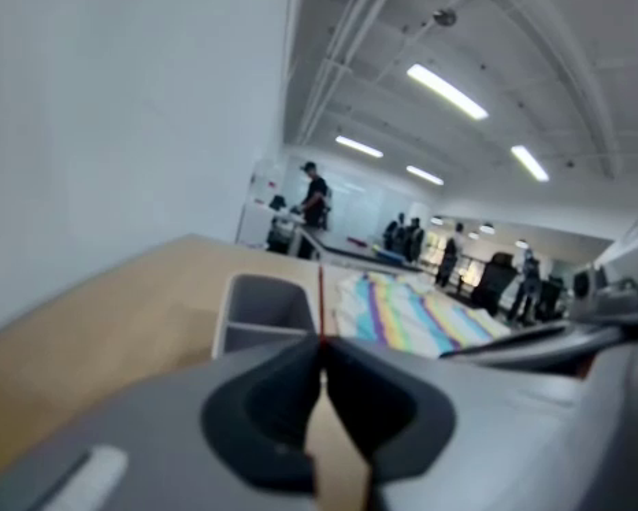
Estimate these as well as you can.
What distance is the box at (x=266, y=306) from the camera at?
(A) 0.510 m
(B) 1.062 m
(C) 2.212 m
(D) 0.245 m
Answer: (D) 0.245 m
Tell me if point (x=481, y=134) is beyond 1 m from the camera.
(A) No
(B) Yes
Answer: (B) Yes
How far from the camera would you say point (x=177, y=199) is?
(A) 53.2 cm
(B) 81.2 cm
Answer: (A) 53.2 cm
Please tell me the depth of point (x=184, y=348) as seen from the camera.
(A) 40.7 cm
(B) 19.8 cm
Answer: (B) 19.8 cm
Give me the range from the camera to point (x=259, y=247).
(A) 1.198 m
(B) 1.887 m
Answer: (B) 1.887 m
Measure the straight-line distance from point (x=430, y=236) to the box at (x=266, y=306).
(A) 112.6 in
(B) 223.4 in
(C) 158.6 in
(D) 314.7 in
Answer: (B) 223.4 in
